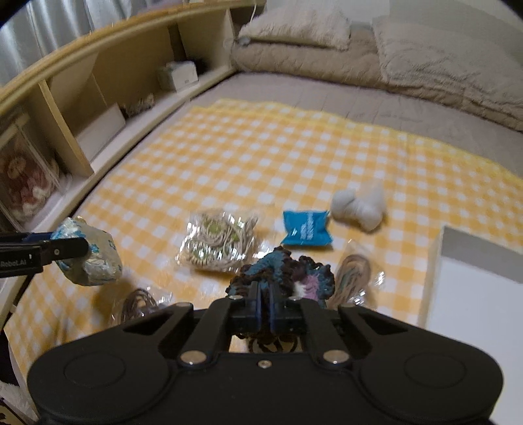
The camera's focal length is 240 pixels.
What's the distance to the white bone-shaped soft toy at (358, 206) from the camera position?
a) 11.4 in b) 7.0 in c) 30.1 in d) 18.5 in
a)
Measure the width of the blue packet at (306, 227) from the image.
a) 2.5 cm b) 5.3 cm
b)
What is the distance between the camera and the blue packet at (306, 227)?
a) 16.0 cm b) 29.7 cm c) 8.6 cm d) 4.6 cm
b)
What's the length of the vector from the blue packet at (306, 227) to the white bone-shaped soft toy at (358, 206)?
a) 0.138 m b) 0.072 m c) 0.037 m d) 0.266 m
b)
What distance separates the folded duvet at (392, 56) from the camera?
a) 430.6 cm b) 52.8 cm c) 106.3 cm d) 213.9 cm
b)
